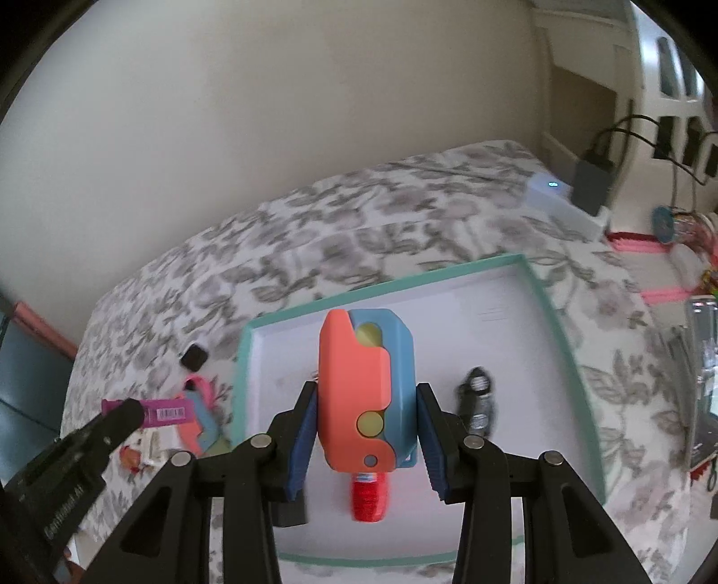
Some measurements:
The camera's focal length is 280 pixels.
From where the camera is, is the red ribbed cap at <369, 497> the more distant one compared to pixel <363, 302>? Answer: no
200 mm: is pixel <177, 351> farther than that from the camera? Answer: yes
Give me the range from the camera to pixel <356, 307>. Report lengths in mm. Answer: 264
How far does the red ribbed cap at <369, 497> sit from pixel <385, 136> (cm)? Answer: 50.5
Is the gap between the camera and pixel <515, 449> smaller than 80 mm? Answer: no
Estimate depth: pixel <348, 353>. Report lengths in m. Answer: 0.110
